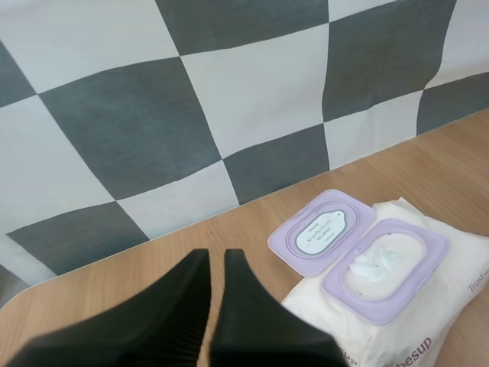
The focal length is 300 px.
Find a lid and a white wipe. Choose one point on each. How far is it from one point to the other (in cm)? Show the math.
Lid: at (322, 233), depth ≈ 31.4 cm
White wipe: at (377, 271), depth ≈ 25.8 cm
Gap across the image ≈ 4.3 cm
Depth gap = 31.4 - 25.8 = 5.6 cm
Total distance = sqrt(gap across the image^2 + depth gap^2) = sqrt(4.3^2 + 5.6^2) = 7.1 cm
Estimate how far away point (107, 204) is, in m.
0.41
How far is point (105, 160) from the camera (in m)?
0.36
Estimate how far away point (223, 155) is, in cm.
41.6
